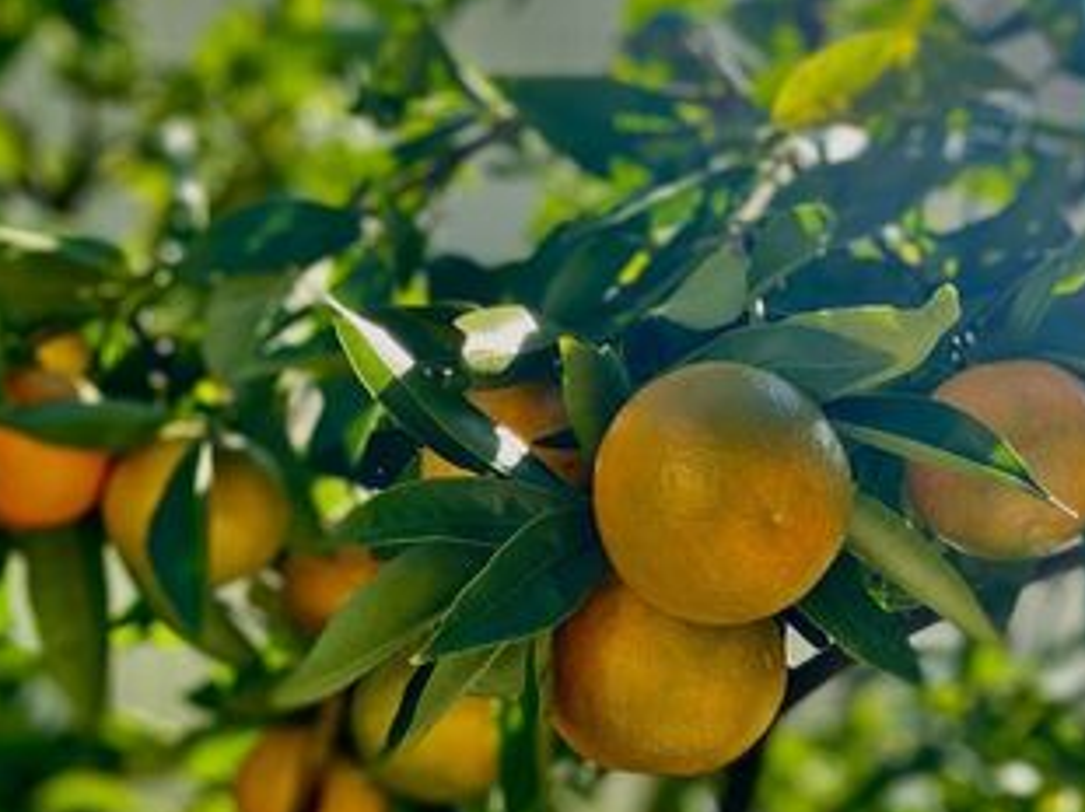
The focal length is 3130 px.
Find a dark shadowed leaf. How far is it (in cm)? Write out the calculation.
Pixel: (841, 344)
Endpoints: (691, 358), (957, 320)
Span in pixels = √((957 − 691)² + (358 − 320)²) = 269 px
Real span ≈ 6.6 cm
Depth = focal length × real span ÷ span in pixels = 3130 × 6.6 ÷ 269 = 76.8 cm
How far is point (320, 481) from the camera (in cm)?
100.3
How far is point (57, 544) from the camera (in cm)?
103.1
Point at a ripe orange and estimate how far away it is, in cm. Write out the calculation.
Pixel: (722, 495)
Endpoints: (663, 376), (778, 610)
Span in pixels = √((778 − 663)² + (610 − 376)²) = 261 px
Real span ≈ 6.3 cm
Depth = focal length × real span ÷ span in pixels = 3130 × 6.3 ÷ 261 = 75.6 cm
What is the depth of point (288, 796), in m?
1.06
